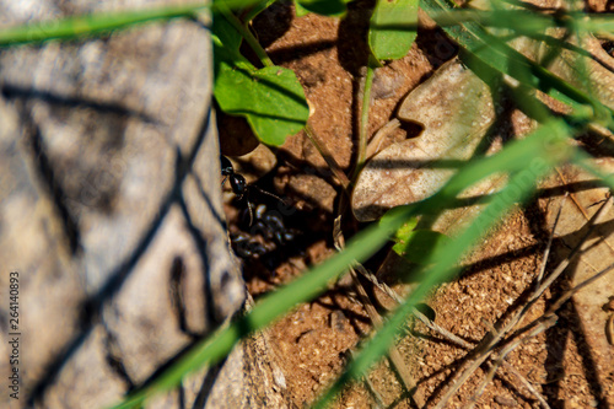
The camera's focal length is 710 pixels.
Operator: Need depth of the thin stick at (380, 324) from the camera. Answer in a sentence.
Robot: The distance from the camera to the thin stick at (380, 324) comes out to 13.6 cm.
Operator: Work out how far the thin stick at (380, 324) is from the brown dry leaf at (435, 146). Answer in a sentence.
Robot: The real-world distance between the thin stick at (380, 324) and the brown dry leaf at (435, 146) is approximately 3.6 cm.
Operator: longest dimension the green leaf at (257, 90)
Answer in a sentence.
Robot: The real-world length of the green leaf at (257, 90) comes to approximately 2.4 cm.
